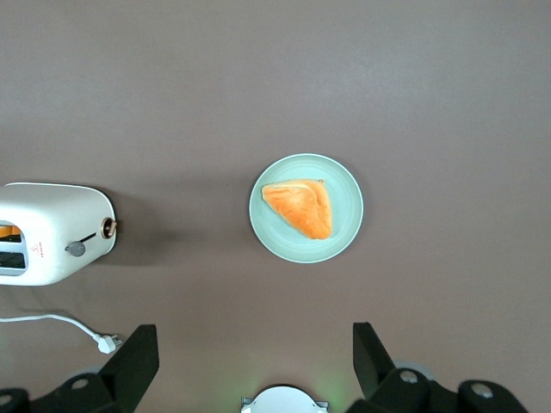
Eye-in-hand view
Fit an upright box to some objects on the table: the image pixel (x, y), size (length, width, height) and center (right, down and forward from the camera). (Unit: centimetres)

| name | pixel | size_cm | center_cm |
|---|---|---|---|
| light green plate | [282, 240] | [19.9, 19.3, 1.9] | [5.6, 0.6, 60.0] |

